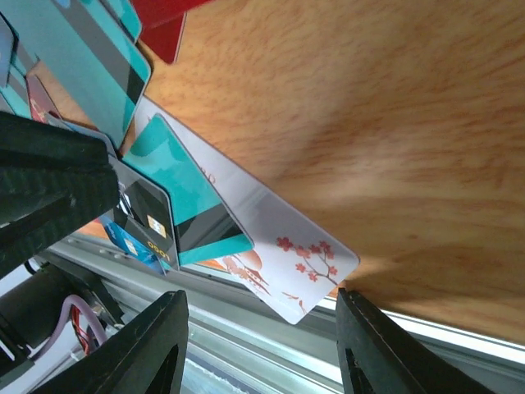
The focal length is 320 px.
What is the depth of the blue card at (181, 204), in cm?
12.1
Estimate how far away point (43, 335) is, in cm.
31.4
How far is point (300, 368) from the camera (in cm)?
13.7
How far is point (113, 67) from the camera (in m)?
0.101
